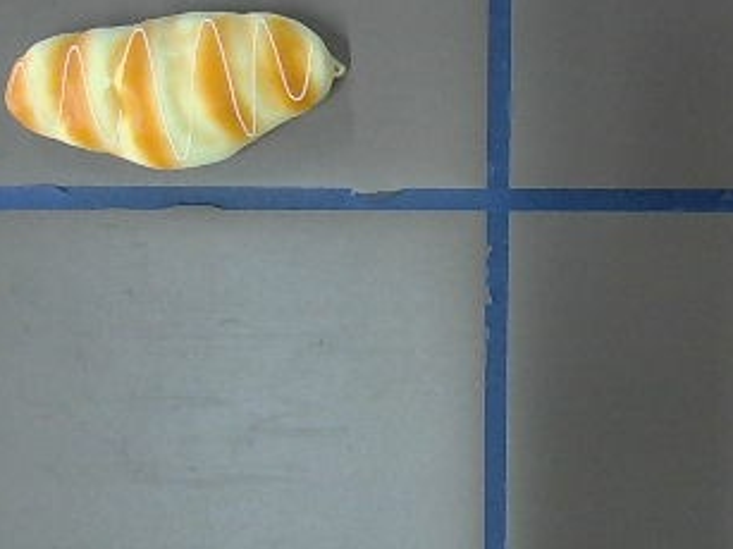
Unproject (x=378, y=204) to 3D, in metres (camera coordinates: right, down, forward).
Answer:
(0.006, -0.031, 0.490)

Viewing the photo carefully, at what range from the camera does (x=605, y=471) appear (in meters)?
0.50

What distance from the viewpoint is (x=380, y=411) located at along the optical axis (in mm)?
506

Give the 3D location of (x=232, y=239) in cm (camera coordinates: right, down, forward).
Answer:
(-5.8, -1.5, 50.2)

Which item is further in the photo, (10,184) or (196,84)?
(10,184)

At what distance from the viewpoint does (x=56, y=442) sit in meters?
0.53

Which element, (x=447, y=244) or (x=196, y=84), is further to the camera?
(x=447, y=244)

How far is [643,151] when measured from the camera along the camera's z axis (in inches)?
18.71

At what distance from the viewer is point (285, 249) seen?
500mm

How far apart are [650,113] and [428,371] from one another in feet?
0.49

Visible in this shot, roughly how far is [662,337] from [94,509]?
0.887ft

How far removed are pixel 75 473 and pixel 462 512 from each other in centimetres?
17.7

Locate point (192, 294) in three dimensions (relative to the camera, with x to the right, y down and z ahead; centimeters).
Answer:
(-7.6, 0.9, 50.8)

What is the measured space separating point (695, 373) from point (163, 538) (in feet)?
0.84

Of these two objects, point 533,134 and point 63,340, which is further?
point 63,340

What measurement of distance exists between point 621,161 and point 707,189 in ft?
0.13

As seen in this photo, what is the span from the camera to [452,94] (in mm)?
481

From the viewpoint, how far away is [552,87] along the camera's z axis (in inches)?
18.74

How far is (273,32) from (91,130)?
0.08 m

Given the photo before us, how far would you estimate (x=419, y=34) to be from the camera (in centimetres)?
47.9

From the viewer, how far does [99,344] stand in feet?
1.69
